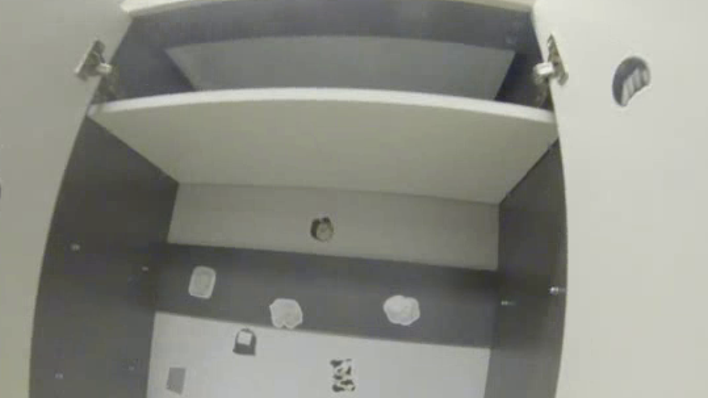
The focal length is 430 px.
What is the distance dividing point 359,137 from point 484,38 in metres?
0.233

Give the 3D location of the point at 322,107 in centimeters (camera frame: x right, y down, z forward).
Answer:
(-3.0, -10.7, 42.0)

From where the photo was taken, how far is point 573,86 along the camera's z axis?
30.7cm

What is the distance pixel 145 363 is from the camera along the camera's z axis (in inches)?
20.62

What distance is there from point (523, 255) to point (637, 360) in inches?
11.33

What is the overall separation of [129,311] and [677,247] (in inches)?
23.26

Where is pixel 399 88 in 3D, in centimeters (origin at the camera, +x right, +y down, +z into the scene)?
(7.3, -19.9, 64.0)

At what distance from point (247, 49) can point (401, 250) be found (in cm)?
39.4

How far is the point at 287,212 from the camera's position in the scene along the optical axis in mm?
626

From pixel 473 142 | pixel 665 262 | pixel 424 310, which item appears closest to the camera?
pixel 665 262

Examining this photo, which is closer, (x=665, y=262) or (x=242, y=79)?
(x=665, y=262)

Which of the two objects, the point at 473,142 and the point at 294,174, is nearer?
the point at 473,142

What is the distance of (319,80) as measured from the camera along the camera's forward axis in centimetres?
63.4

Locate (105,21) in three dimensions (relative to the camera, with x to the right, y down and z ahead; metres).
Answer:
(-0.270, -0.255, 0.390)

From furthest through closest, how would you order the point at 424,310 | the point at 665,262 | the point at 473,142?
the point at 424,310 → the point at 473,142 → the point at 665,262

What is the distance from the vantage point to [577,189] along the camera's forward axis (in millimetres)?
294

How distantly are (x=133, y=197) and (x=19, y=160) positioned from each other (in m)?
0.226

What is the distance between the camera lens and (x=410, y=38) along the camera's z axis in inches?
20.62

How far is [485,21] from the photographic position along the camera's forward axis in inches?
18.48

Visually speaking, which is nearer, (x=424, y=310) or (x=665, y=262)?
(x=665, y=262)

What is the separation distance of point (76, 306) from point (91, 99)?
0.268 m

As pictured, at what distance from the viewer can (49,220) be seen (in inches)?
13.22

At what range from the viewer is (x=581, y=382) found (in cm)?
22.4
